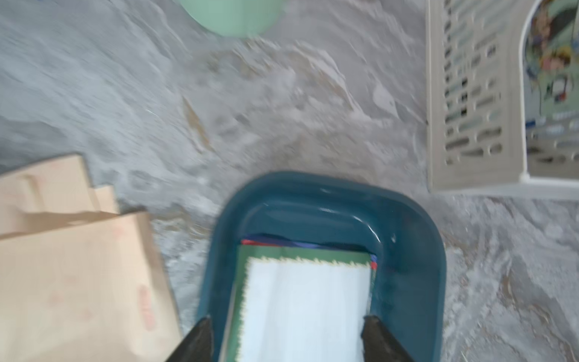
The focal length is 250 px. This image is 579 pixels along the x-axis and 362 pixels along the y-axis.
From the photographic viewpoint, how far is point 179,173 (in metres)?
0.221

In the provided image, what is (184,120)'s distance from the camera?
0.743 feet

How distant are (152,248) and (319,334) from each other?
159mm

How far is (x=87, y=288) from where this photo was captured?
17.7 centimetres

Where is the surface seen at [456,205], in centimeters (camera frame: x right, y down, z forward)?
(17.4, 2.4, 26.0)

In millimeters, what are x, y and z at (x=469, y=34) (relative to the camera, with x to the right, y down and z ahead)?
(166, -125, 234)

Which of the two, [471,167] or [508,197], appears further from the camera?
[508,197]

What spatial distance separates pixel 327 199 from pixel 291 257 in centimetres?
5.8

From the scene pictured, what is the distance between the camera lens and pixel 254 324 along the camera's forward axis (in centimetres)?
21.4

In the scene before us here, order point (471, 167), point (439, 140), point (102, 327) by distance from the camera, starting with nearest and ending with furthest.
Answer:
point (102, 327), point (471, 167), point (439, 140)

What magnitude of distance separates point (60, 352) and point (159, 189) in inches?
4.88

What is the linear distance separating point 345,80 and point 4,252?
300 millimetres

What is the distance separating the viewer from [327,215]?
23.5 centimetres

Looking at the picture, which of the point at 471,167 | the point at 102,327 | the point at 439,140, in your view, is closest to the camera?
the point at 102,327

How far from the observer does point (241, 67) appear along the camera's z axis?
0.240 meters

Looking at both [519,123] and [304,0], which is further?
[304,0]

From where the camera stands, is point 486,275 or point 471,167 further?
point 486,275

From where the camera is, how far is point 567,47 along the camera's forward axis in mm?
188

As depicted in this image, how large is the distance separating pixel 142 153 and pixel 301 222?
0.489ft

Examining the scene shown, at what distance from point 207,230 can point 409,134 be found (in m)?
0.216

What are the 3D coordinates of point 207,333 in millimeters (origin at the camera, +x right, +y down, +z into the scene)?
(-27, 47, 83)

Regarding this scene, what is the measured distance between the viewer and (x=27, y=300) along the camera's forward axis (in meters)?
0.174

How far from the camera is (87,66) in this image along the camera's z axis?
0.219m
